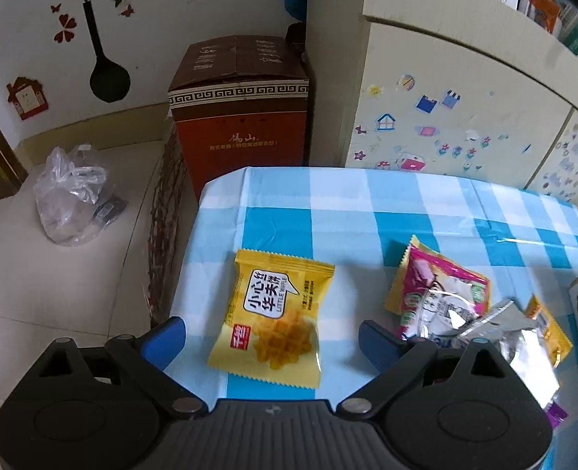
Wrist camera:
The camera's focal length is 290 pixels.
Compared with the surface at [343, 368], the surface at [142, 326] is farther from the lens by 27cm.
Compared with the surface at [364, 317], the surface at [98, 274] is farther from the lens by 30cm.
Compared with the surface at [358, 217], the surface at [104, 119] is farther from the lens by 42cm.
From where the picture was taken, the surface at [349, 65] is about 22cm away.
The vector from the surface at [142, 326] to the surface at [104, 119] has a length of 61cm.
The distance of the surface at [364, 317] from the surface at [343, 368] is about 4cm.
The distance of the surface at [98, 274] from the surface at [358, 217] is about 52cm.
